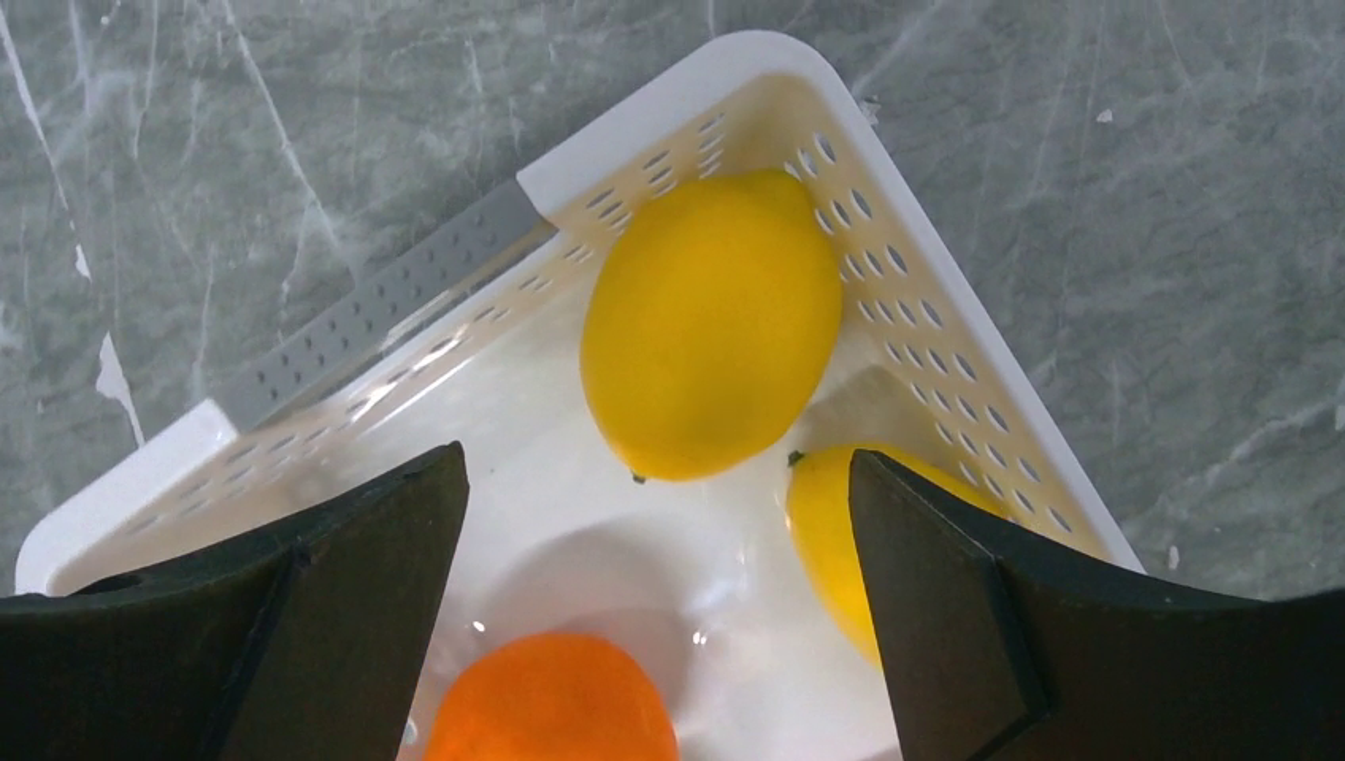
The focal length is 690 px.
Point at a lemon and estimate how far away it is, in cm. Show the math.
Pixel: (712, 321)
Edges: (665, 195), (752, 454)
Size in pixels = √((752 - 665)² + (454 - 195)²) = 273 px
True size ≈ 7.1 cm
Distance from the camera = focal length × true size / size in pixels = 690 × 7.1 / 273 = 17.9 cm
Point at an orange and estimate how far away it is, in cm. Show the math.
Pixel: (552, 701)
Edges: (446, 696), (659, 696)
Size in pixels = 659 - 446 = 213 px
True size ≈ 6.1 cm
Distance from the camera = focal length × true size / size in pixels = 690 × 6.1 / 213 = 19.8 cm
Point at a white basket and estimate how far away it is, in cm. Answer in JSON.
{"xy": [651, 563], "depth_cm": 23.4}
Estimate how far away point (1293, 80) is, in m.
0.220
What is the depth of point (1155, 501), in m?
0.237
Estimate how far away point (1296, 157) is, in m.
0.223
